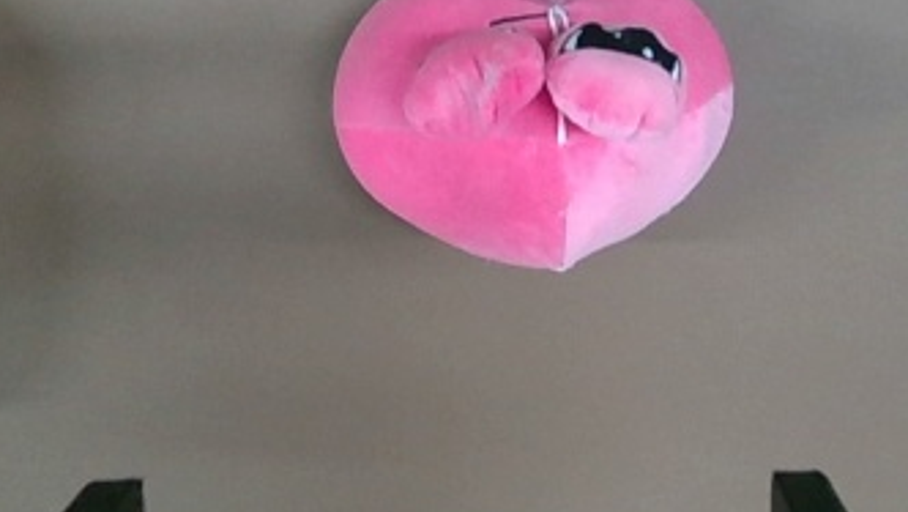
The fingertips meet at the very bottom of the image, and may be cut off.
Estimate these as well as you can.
Could you estimate how far the toy near column 534, row 97 is from the fingertips of the gripper? -> approximately 0.246 m
